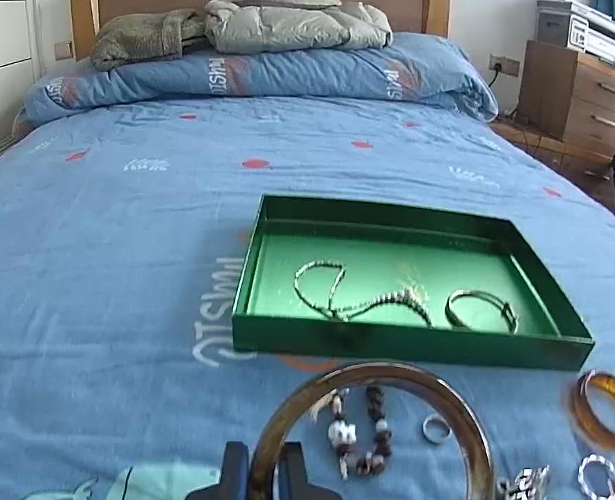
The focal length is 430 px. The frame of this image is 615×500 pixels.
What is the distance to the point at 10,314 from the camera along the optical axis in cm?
32.8

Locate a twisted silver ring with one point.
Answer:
(599, 478)

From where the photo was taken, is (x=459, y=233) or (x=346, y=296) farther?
(x=459, y=233)

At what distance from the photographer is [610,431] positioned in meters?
0.241

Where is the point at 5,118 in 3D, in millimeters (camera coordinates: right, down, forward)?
(-1133, -589, 1302)

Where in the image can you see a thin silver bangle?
(478, 308)

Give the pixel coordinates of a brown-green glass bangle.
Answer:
(478, 464)

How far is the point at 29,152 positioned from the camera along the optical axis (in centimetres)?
83.3

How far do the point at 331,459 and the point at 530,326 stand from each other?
235mm

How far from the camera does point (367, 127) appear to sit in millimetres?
963

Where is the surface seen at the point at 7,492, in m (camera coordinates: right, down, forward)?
(-0.188, 0.142, 0.184)

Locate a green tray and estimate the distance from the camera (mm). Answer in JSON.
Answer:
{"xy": [409, 350], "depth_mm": 296}

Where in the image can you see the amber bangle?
[609, 419]

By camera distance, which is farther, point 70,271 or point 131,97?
point 131,97

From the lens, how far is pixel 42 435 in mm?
223

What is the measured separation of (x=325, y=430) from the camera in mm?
250

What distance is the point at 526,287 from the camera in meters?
0.409

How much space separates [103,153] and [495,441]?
78.0 cm

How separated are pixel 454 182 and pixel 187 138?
0.508m

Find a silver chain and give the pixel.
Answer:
(337, 314)

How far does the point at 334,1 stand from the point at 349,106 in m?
0.559

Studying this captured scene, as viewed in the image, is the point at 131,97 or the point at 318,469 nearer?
the point at 318,469

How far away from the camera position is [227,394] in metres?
0.267
